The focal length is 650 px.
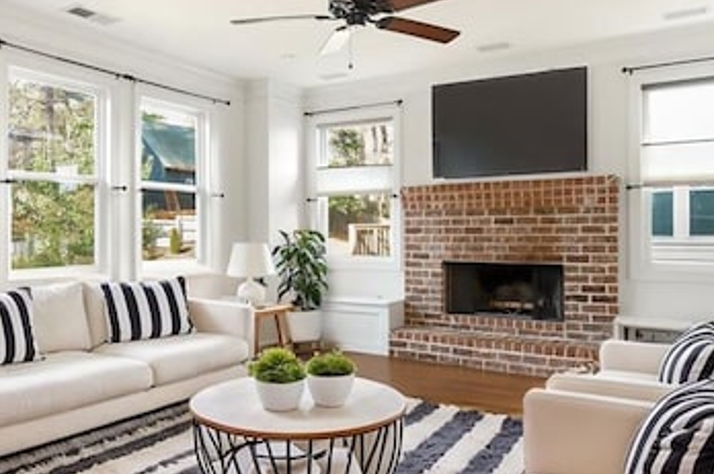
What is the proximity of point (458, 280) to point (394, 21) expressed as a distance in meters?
3.42

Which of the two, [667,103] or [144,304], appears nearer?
[144,304]

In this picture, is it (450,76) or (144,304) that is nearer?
(144,304)

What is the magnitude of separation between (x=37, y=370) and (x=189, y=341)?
3.57 feet

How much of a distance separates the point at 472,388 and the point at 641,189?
2129mm

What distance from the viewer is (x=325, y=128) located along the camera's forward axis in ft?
22.4

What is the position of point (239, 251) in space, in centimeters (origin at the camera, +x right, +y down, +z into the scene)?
(-100, 12, 532)

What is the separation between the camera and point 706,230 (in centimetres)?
533

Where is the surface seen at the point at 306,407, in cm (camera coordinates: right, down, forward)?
(-22, 71, 270)

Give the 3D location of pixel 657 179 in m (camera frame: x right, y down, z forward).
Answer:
(2.31, -0.46, 5.45)

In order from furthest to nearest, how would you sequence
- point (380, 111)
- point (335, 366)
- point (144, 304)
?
point (380, 111) → point (144, 304) → point (335, 366)

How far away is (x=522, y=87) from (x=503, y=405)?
2.77 meters

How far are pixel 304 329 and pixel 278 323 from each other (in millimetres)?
794

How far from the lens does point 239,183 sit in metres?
6.28

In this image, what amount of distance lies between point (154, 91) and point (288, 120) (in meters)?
1.65

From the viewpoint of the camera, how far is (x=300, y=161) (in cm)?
680

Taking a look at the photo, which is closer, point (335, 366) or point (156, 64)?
point (335, 366)

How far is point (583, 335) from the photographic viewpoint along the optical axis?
562 cm

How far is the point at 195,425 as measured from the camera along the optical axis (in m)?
2.63

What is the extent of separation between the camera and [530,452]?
2.35 m

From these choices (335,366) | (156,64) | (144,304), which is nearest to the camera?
(335,366)

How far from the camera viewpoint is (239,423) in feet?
7.95

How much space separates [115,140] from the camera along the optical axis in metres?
4.86
